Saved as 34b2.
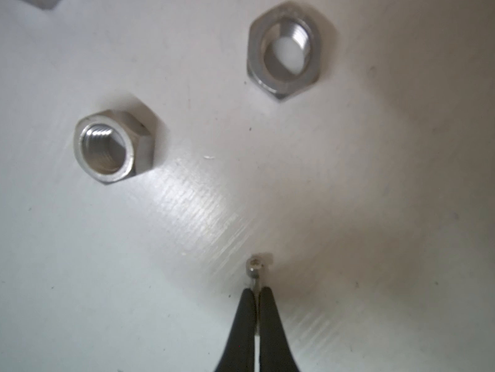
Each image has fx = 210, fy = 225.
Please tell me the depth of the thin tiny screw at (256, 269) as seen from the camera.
9.5 centimetres
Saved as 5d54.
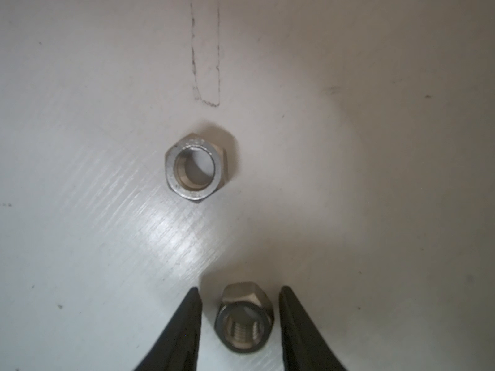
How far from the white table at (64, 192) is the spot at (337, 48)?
13.3 centimetres
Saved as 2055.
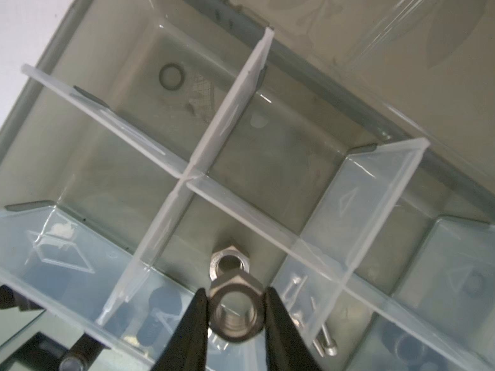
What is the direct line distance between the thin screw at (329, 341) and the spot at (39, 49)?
25.3 centimetres
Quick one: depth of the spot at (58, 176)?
12.0 centimetres
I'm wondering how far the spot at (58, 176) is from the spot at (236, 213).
11.4 centimetres
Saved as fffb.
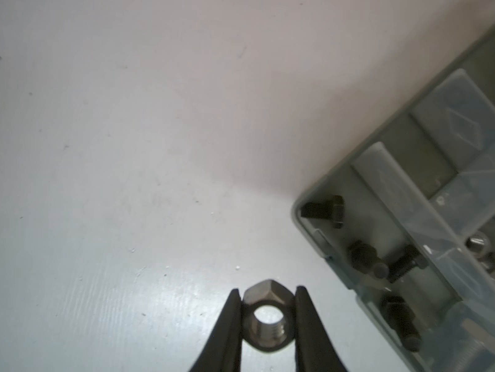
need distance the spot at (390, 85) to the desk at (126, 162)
24.1 centimetres
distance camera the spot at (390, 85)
16.6 centimetres
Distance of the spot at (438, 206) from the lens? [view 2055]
13.9 centimetres
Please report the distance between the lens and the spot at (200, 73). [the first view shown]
7.8 centimetres
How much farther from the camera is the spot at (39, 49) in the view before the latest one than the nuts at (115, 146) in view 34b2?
3.6 centimetres
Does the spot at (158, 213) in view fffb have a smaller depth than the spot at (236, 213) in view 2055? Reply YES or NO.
NO
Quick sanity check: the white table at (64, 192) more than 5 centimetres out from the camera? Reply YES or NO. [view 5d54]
YES
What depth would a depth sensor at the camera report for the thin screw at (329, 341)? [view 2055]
14.5 centimetres
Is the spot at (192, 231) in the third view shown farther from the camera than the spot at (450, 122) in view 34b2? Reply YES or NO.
YES
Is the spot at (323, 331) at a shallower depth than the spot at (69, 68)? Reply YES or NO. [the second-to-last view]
NO
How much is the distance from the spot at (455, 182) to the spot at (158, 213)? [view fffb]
24.9 centimetres
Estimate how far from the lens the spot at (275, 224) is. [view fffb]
18.0 centimetres
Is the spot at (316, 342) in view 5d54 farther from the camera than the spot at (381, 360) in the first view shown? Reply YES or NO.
NO
